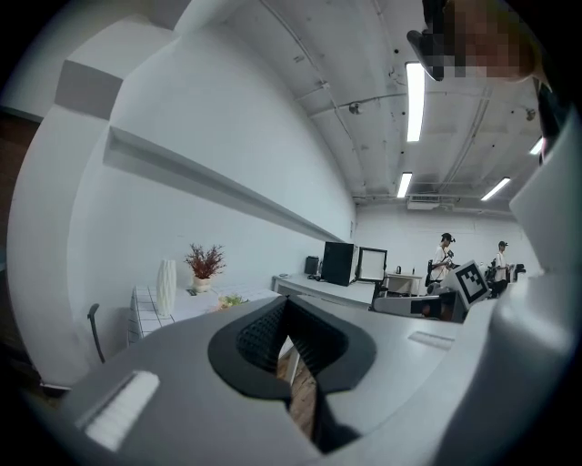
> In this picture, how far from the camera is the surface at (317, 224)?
197.1 centimeters
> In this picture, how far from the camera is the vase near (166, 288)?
35.9 centimeters
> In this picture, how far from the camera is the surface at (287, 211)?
145.6 centimeters
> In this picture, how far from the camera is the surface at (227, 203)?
100.6 centimeters
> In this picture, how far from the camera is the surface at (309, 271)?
198.3 centimeters
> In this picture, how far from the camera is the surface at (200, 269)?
66.4 centimeters
